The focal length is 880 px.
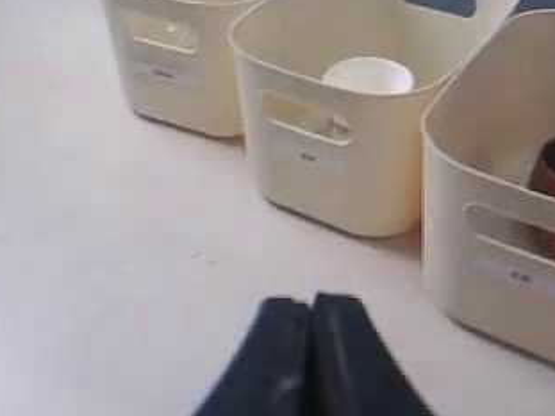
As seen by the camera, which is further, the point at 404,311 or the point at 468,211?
the point at 404,311

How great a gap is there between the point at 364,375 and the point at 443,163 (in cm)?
45.8

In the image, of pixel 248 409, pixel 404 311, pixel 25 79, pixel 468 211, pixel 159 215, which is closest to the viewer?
pixel 248 409

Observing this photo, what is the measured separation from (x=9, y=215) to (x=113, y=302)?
5.66 inches

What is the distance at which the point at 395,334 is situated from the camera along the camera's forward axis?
0.614m

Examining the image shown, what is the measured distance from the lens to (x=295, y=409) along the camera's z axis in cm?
9.0

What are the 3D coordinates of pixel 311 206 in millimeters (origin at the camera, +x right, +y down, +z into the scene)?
(27, -1, 699)

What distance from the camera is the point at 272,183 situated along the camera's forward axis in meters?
0.711

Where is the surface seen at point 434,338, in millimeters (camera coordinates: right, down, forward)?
(108, 89, 611)

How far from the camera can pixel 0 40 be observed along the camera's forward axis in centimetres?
96.3

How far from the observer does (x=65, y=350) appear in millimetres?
615

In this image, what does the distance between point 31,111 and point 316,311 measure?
30.82 inches

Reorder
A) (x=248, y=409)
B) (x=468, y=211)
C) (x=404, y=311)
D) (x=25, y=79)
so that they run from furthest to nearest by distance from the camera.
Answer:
1. (x=25, y=79)
2. (x=404, y=311)
3. (x=468, y=211)
4. (x=248, y=409)

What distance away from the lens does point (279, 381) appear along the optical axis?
0.309 feet

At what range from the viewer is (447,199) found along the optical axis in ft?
1.826

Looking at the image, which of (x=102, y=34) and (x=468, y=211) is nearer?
(x=468, y=211)

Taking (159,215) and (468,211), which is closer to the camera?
(468,211)

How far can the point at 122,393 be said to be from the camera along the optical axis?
1.918ft

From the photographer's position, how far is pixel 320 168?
66.7cm

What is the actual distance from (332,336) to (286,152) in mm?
576

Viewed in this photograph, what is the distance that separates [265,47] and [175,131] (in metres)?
0.152

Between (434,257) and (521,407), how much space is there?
109 millimetres

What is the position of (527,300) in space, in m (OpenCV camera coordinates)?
(0.160, 0.059, 0.566)
